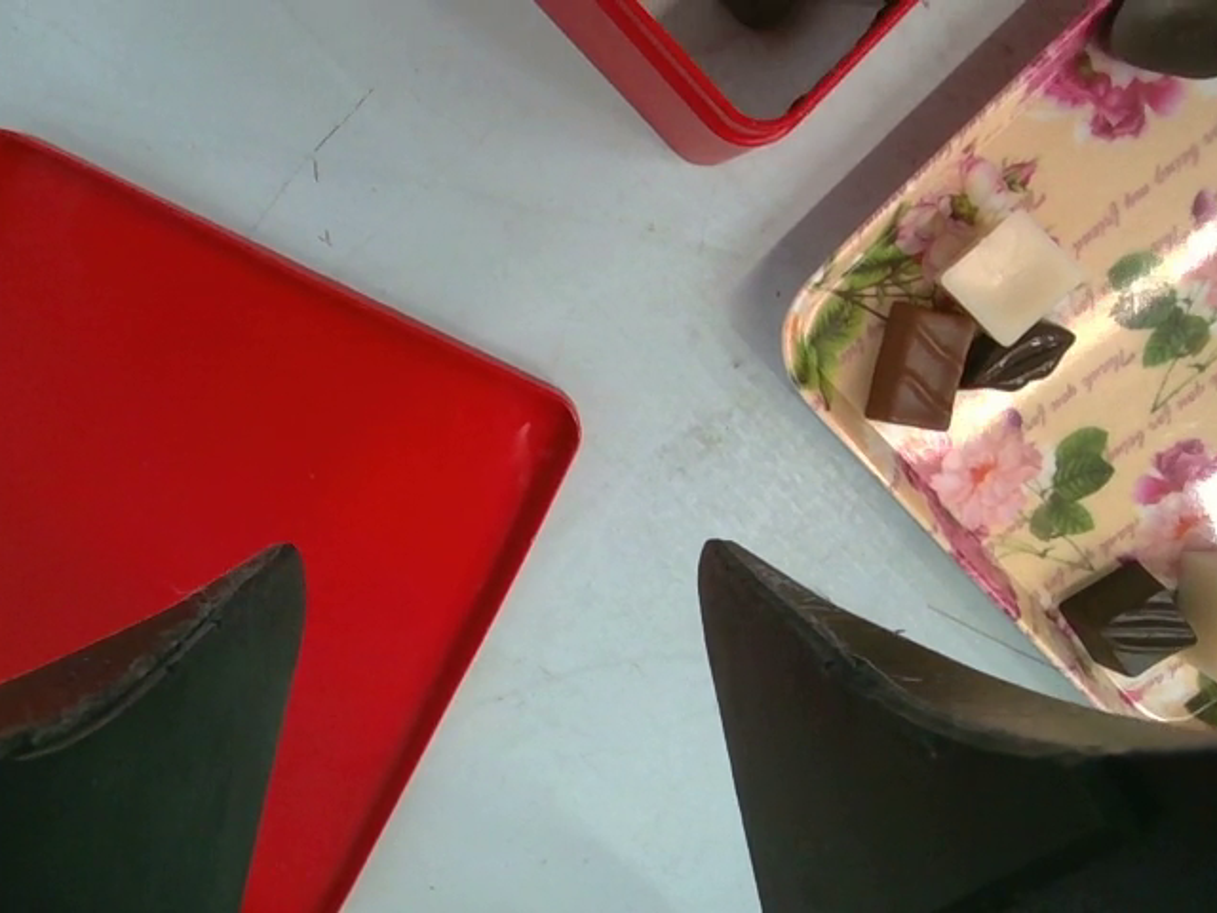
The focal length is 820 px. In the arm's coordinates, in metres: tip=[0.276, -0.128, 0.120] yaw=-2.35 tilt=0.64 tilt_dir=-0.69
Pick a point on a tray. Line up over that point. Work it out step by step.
Tray: pixel (1143, 229)
Going straight down, the gripper lands at: (525, 428)
Offset right in the image: about 0.175 m
Offset up in the image: about 0.060 m
Image right, in the arm's axes = (cos(yaw), sin(yaw)) = (cos(-2.35), sin(-2.35)) = (-0.703, -0.711)
Image up, in the arm's axes = (-sin(yaw), cos(yaw)) = (0.711, -0.703)
Move = offset right * image right + offset up * image up = 0.175 * (-0.703, -0.711) + 0.060 * (0.711, -0.703) = (-0.080, -0.167) m
Target = tip + move = (0.276, -0.128) + (-0.080, -0.167) = (0.196, -0.295) m
Distance to move = sqrt((-0.080)^2 + (-0.167)^2) = 0.185 m
Already lined up (within 0.02 m)? 0.185 >= 0.02, so no
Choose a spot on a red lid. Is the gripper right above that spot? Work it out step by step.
Red lid: pixel (135, 438)
Going straight down, the gripper lands at: (525, 428)
Offset right in the image: about -0.127 m
Offset up in the image: about -0.005 m
Image right, in the arm's axes = (cos(yaw), sin(yaw)) = (cos(-2.35), sin(-2.35)) = (-0.703, -0.711)
Image up, in the arm's axes = (-sin(yaw), cos(yaw)) = (0.711, -0.703)
Move = offset right * image right + offset up * image up = -0.127 * (-0.703, -0.711) + (-0.005) * (0.711, -0.703) = (0.086, 0.094) m
Target = tip + move = (0.276, -0.128) + (0.086, 0.094) = (0.362, -0.034) m
Distance to move = sqrt(0.086^2 + 0.094^2) = 0.127 m
Lined up (within 0.02 m)? 0.127 >= 0.02, so no
